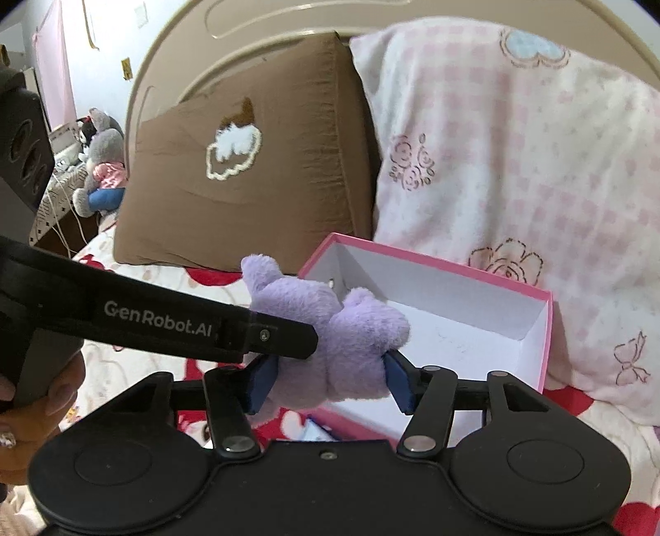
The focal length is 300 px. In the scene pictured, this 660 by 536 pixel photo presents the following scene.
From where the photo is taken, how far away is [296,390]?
0.450 feet

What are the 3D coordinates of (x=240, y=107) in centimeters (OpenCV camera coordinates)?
(-13.4, -27.5, 40.1)

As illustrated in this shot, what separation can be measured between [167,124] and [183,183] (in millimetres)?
201

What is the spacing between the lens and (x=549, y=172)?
0.761 ft

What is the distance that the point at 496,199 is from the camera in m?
0.28

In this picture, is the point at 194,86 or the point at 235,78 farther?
the point at 194,86

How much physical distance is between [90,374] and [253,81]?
0.58 metres

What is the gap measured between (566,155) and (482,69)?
0.387 ft

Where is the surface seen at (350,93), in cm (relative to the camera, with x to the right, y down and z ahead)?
(3.1, -25.3, 34.6)

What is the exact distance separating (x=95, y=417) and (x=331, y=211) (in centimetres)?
38.2

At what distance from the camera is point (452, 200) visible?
31.6 cm

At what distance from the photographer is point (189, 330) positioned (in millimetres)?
91

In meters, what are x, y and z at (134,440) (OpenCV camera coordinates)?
(-0.042, 0.034, 0.051)

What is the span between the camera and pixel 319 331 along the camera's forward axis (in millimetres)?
142

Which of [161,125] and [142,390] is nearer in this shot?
[142,390]

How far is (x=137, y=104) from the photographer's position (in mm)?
652

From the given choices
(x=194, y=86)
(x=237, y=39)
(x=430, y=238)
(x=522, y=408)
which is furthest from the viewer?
(x=194, y=86)

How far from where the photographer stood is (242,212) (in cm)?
45.4

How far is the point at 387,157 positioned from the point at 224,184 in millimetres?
262

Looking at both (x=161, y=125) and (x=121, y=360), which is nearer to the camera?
(x=121, y=360)

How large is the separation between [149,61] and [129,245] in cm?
47.9

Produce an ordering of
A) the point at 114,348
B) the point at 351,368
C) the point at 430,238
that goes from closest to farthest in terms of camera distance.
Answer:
the point at 351,368
the point at 430,238
the point at 114,348

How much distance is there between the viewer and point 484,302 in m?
0.34
